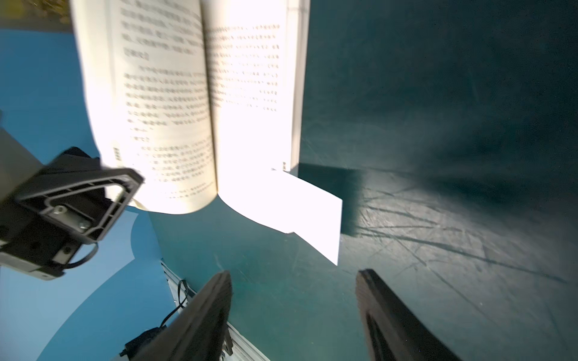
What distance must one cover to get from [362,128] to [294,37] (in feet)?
0.238

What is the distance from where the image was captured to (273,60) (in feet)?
0.481

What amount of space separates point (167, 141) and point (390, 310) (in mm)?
185

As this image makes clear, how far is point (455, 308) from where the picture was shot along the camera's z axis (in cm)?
12.0

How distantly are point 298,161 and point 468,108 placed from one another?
0.107 m

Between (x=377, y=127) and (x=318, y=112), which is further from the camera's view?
(x=318, y=112)

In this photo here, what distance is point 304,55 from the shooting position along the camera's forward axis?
0.140 meters

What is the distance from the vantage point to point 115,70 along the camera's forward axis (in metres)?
0.142

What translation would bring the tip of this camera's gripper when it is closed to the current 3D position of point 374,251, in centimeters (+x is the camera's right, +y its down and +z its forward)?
(5.7, 0.0, 5.1)

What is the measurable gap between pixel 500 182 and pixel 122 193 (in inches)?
10.26

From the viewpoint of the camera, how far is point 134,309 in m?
0.637

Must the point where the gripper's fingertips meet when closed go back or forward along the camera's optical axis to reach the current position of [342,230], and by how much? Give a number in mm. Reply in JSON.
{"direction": "forward", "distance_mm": 64}

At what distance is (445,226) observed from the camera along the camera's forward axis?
0.370ft

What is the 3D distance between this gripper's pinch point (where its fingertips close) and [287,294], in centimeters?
15.1

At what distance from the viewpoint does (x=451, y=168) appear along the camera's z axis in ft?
0.344

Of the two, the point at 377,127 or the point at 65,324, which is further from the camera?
the point at 65,324

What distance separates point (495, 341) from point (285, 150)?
164 millimetres

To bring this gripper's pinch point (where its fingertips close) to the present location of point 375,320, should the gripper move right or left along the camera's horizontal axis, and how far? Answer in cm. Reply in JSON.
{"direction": "right", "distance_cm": 2.9}

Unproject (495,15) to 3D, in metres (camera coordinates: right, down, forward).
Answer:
(0.085, -0.061, 0.083)

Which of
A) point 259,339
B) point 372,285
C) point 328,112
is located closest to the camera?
point 372,285

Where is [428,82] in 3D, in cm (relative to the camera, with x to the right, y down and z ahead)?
(7.1, -4.3, 10.2)

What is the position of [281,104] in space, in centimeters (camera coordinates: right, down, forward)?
(-0.5, -4.9, 15.3)

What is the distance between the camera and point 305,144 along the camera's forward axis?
0.160 metres

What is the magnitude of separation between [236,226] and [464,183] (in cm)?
23.5

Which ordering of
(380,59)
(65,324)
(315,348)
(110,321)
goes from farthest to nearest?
1. (110,321)
2. (65,324)
3. (315,348)
4. (380,59)

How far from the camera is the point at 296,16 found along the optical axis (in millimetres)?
132

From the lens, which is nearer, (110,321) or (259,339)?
(259,339)
